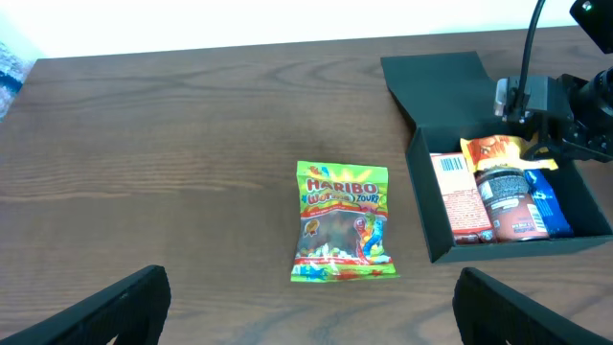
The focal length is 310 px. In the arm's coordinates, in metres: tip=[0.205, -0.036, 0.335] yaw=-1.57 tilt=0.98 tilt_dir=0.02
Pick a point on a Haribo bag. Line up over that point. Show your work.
Haribo bag: pixel (346, 233)
Where the gripper would land: (313, 336)
Offset right in the image ≈ 0.045 m
Offset up in the image ≈ 0.124 m
Image right, in the arm's axes = (cos(yaw), sin(yaw)) = (cos(-1.57), sin(-1.57)) = (0.001, -1.000)
Image up, in the arm's axes = (-sin(yaw), cos(yaw)) = (1.000, 0.001)
Move = offset right * image right + offset up * image up = 0.045 * (0.001, -1.000) + 0.124 * (1.000, 0.001) = (0.124, -0.045) m
Goal = tip + move = (0.205, -0.036) + (0.124, -0.045) = (0.329, -0.081) m
Distance to move = sqrt(0.124^2 + (-0.045)^2) = 0.132 m
Lined up before moving (within 0.02 m)? 0.132 >= 0.02, so no
